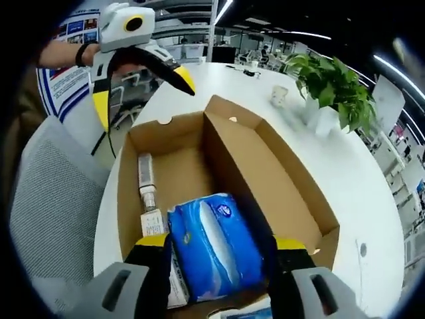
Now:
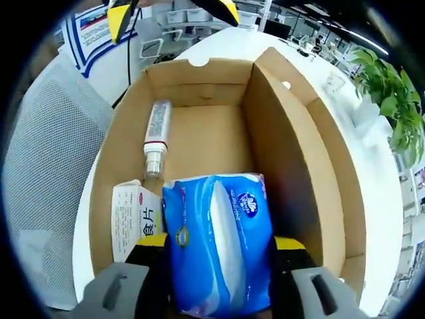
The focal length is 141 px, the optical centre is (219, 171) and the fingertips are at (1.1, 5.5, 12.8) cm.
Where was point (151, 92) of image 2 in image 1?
[135, 149]
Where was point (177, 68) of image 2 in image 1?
[150, 128]
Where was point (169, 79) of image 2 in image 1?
[146, 137]
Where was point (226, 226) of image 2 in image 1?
[213, 225]
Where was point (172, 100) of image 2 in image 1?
[151, 152]
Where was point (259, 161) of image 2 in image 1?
[224, 183]
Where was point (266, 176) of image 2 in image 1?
[232, 192]
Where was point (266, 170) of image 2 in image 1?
[231, 188]
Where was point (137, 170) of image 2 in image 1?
[139, 207]
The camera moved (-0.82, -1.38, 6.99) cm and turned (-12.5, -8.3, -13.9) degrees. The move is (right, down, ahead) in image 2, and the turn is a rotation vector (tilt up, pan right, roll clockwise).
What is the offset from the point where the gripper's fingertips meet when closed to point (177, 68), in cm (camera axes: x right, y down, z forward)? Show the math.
In image 1: (150, 128)
Lens distortion: too large to triangulate
Estimated depth ≈ 14.6 cm
Right of the camera ≈ -5.7 cm
Down from the camera ≈ -13.8 cm
Offset = (right, down, depth) − fingertips = (-5.7, -13.8, 14.6) − (1.1, 5.5, 12.8) = (-6.8, -19.3, 1.8) cm
Is that point where the fingertips would close? no
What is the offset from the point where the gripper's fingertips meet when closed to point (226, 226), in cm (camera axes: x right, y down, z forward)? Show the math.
In image 1: (213, 225)
Lens distortion: small
Corrected for the turn = (213, 225) rotated by (12.5, 8.3, 13.9) degrees = (225, 192)
Disparity in y = 192 − 226 = -34 px
Pixels from centre = 192 − 171 = 21 px
Depth = (focal length × move down − pixels from centre × move ahead) / disparity = (141 × (-1.38) − 21 × 6.99) / (-34) = (-194.58 − 146.79) / (-34) = -341.37 / (-34) = 10.0 cm
Right of the camera ≈ 0.5 cm
Down from the camera ≈ 4.2 cm
Offset = (right, down, depth) − fingertips = (0.5, 4.2, 10.0) − (1.1, 5.5, 12.8) = (-0.6, -1.3, -2.8) cm
Is that point where the fingertips would close? maybe
